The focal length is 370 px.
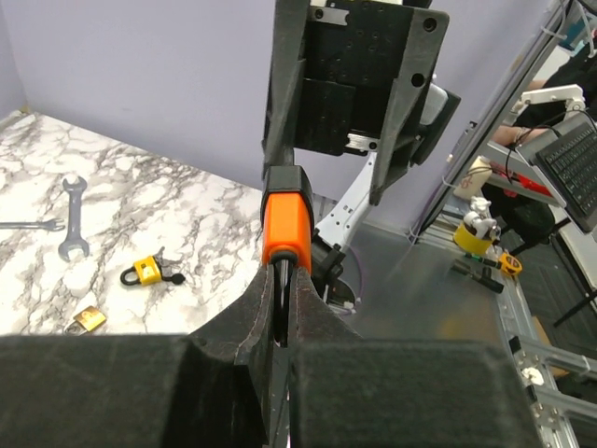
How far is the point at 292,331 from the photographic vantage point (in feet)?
0.276

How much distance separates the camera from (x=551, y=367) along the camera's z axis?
775mm

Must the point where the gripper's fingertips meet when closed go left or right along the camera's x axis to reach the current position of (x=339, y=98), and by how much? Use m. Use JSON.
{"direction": "right", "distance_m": 0.032}

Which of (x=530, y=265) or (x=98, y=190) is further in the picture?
(x=530, y=265)

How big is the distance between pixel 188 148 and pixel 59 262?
1.381ft

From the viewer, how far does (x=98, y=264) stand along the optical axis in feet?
2.141

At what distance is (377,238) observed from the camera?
0.921 meters

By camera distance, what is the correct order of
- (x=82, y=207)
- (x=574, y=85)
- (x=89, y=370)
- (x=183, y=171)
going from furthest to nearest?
(x=574, y=85)
(x=183, y=171)
(x=82, y=207)
(x=89, y=370)

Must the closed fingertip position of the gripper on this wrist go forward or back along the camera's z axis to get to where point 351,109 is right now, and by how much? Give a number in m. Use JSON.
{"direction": "forward", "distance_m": 0.100}

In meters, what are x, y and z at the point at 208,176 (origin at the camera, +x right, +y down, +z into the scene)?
(-0.230, -0.128, 0.909)

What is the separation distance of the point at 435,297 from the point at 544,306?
1814 millimetres

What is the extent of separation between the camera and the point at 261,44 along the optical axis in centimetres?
73.9

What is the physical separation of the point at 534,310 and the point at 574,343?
25.2 cm

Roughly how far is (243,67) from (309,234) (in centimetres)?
72.7

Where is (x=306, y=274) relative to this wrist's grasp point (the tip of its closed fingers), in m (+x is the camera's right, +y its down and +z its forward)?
(0.008, -0.002, -0.017)

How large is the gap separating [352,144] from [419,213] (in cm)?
70.9

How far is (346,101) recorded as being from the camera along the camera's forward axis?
9.73 inches

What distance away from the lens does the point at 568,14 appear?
586mm

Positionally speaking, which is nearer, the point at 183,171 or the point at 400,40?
the point at 400,40

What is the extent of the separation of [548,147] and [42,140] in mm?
1040

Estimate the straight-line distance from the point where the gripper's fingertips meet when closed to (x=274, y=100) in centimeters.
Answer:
11.1

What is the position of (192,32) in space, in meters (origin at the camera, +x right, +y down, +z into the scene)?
(-0.223, -0.404, 0.746)

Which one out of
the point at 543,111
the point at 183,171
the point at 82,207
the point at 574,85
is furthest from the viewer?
the point at 543,111

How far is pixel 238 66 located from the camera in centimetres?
77.7

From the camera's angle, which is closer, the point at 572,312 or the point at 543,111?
the point at 543,111

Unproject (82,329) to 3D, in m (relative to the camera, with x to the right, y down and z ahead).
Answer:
(-0.340, 0.156, 0.563)

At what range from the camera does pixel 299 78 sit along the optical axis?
0.726ft
